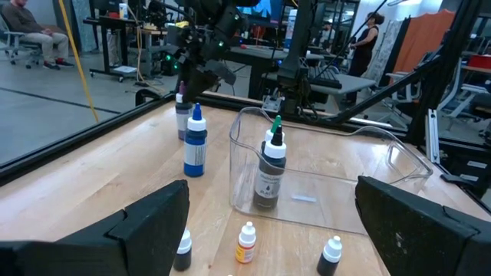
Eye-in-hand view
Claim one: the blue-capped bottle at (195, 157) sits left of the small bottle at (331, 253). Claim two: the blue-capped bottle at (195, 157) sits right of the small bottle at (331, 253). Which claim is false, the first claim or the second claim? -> the second claim
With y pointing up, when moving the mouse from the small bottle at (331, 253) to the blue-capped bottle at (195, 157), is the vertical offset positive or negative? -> positive
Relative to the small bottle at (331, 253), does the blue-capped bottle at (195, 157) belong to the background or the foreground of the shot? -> the background
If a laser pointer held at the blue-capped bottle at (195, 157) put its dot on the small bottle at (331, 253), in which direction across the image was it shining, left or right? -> right
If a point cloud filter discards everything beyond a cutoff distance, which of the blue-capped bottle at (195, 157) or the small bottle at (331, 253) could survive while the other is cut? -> the small bottle
